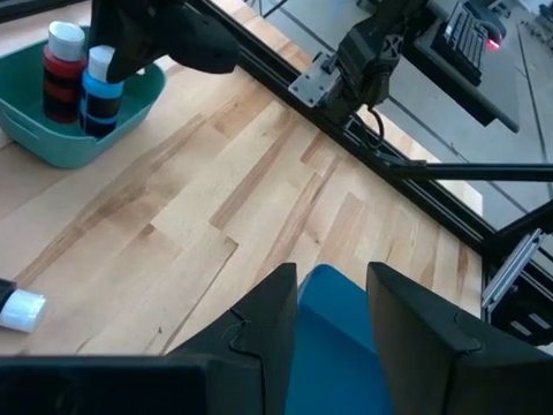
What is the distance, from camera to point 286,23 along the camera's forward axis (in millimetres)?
2544

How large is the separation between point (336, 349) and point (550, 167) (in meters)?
0.397

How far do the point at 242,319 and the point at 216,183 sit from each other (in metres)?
0.391

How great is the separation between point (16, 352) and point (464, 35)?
3.827 ft

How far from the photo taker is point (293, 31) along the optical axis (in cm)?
252.4

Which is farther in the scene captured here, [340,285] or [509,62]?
[509,62]

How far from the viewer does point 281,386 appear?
0.251ft

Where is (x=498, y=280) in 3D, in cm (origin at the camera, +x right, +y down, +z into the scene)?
(35.5, 11.7, 57.1)

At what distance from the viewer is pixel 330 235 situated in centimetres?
49.2

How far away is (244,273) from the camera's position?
0.403 m

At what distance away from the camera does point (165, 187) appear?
419 mm

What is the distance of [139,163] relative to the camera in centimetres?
42.0

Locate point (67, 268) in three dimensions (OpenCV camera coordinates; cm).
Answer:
(-17.8, 5.2, 32.8)

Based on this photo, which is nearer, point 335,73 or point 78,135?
point 78,135

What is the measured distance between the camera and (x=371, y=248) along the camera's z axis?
0.517m

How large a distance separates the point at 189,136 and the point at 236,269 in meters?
0.182

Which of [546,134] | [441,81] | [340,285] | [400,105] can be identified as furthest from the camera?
[546,134]
